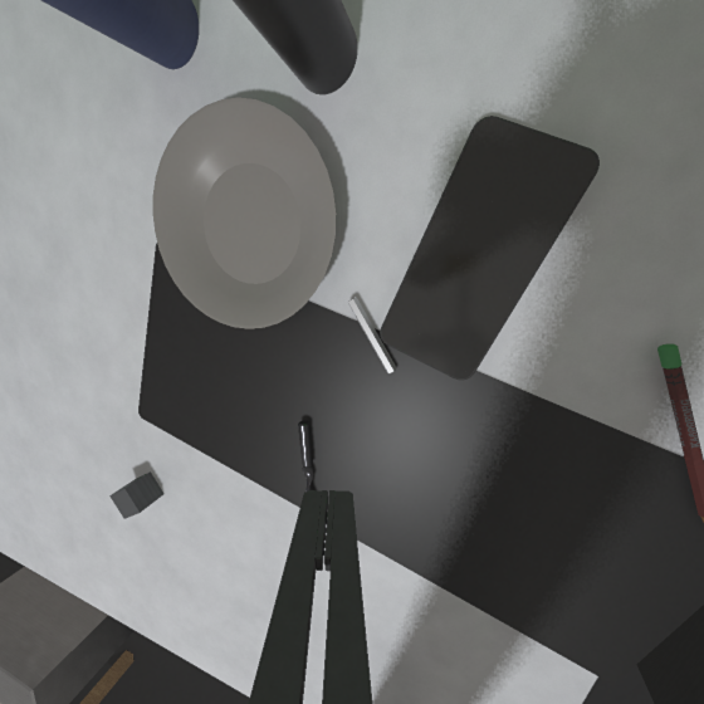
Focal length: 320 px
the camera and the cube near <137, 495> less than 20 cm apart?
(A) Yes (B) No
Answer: B
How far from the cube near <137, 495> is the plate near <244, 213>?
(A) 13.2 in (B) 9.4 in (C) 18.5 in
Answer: A
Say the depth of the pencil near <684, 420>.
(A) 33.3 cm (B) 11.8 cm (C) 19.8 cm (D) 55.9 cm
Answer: C
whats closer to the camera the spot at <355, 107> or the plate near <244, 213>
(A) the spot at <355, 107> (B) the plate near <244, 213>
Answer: A
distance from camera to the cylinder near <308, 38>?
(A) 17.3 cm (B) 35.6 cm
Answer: A
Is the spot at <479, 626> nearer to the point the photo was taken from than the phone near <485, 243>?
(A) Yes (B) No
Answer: B
